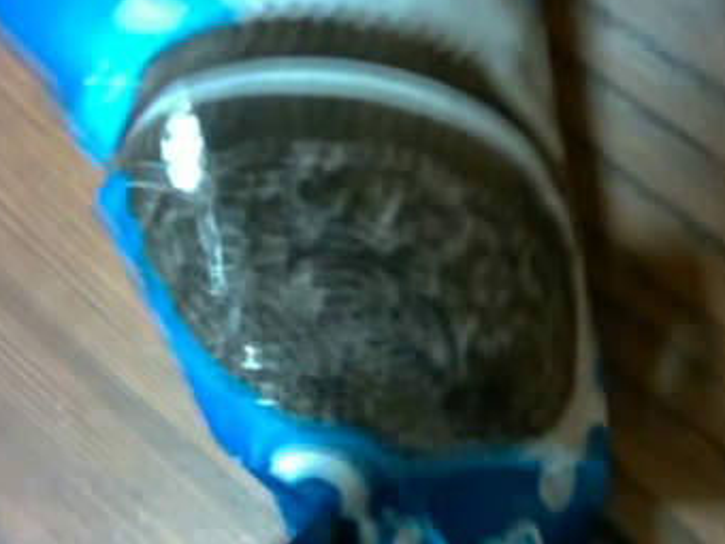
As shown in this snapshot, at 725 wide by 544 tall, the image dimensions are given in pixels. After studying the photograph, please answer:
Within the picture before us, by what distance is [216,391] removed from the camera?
0.257 feet

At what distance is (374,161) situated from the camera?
0.227ft

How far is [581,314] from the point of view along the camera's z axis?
76mm

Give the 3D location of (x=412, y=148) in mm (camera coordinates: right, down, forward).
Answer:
(5, -12, 69)

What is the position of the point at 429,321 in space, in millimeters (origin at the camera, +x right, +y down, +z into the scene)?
(7, 5, 71)

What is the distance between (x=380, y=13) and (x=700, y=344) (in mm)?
56

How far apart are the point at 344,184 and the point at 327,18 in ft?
0.052

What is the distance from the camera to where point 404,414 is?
0.239 feet

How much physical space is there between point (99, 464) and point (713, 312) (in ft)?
0.459

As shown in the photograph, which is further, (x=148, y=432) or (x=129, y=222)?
(x=148, y=432)

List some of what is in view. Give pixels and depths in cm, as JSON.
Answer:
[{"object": "packet", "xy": [361, 280], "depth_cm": 7.1}]

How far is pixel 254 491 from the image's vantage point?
0.143 metres

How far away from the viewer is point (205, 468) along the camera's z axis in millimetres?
147

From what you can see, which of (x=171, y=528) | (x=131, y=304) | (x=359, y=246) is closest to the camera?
(x=359, y=246)

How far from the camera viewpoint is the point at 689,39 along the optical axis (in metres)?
0.072

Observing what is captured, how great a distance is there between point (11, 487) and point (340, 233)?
0.161 meters

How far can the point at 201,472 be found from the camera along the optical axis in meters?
0.149

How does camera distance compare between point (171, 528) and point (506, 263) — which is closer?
point (506, 263)
